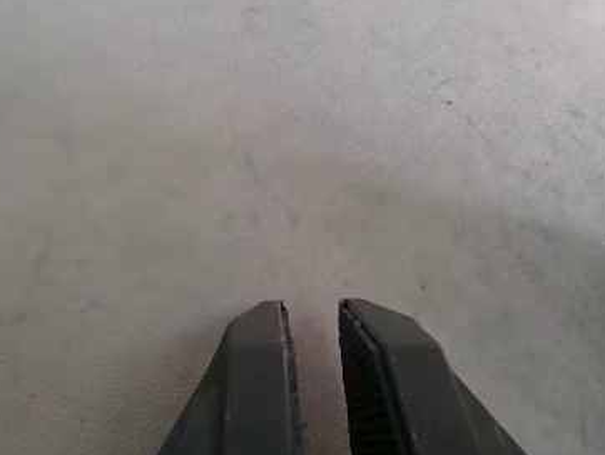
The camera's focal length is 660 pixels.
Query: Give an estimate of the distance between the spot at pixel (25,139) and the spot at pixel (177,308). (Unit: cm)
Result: 4.7 centimetres
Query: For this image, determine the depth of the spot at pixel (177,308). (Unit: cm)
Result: 10.5 centimetres
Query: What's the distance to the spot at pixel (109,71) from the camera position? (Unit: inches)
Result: 5.6 inches
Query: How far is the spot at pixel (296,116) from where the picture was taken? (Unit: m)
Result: 0.151 metres
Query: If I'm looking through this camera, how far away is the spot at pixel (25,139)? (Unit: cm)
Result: 12.1 centimetres
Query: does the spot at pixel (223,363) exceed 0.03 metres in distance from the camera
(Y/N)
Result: Y
